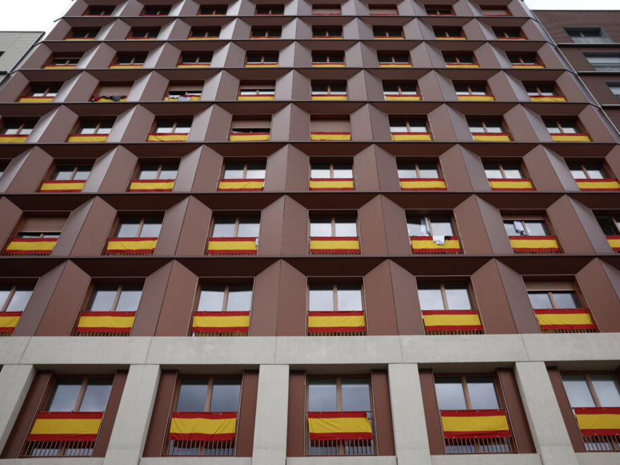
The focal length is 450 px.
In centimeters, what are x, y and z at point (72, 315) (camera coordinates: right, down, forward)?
(-849, 296, 1647)

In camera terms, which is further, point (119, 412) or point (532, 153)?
point (532, 153)

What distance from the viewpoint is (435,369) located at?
15.1 meters

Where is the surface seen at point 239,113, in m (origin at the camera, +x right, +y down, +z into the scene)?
(-3.80, -6.42, 24.51)

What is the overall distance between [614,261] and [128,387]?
18378mm

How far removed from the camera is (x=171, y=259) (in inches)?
698

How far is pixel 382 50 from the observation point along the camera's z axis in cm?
2875

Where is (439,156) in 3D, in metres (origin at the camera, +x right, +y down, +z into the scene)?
(6.35, -3.71, 21.88)

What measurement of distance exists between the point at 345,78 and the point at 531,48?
41.6 ft

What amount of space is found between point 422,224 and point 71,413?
14802 millimetres

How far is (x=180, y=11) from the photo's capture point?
3204 cm

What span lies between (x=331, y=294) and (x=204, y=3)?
26.0m

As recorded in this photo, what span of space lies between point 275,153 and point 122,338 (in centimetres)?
1085

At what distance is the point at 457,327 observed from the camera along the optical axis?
1612 cm

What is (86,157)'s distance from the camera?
22.5m

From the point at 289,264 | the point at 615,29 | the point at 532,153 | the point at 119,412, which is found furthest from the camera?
the point at 615,29

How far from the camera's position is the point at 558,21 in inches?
1209

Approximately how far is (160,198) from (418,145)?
12262 millimetres

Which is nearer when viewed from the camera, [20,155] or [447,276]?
[447,276]

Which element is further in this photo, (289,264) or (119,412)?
(289,264)

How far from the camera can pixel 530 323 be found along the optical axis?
15.7 meters

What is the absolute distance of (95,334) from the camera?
16311 mm

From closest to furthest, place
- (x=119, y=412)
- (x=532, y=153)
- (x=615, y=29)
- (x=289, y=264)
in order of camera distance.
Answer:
(x=119, y=412)
(x=289, y=264)
(x=532, y=153)
(x=615, y=29)
